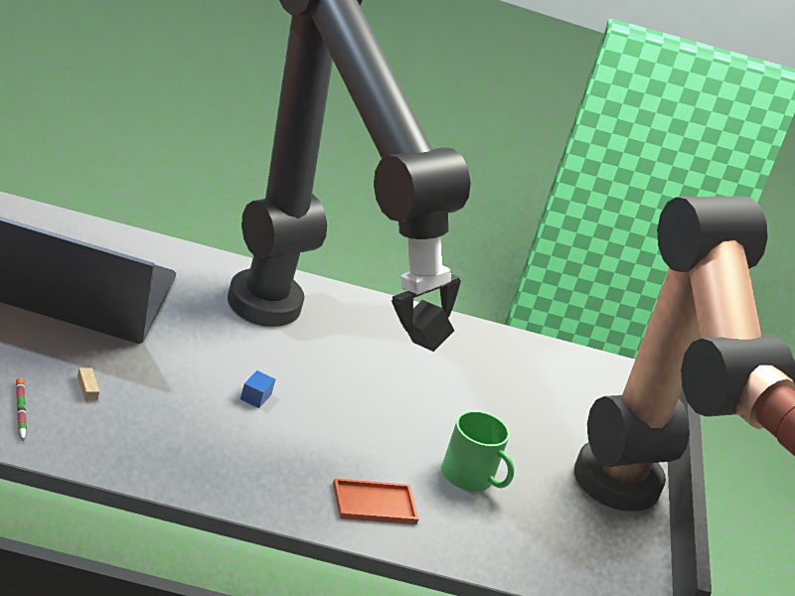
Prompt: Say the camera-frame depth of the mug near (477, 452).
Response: about 284 cm

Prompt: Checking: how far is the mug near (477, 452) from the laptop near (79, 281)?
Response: about 65 cm

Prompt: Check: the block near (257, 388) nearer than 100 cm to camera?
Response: no

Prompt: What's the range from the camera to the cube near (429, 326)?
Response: about 277 cm

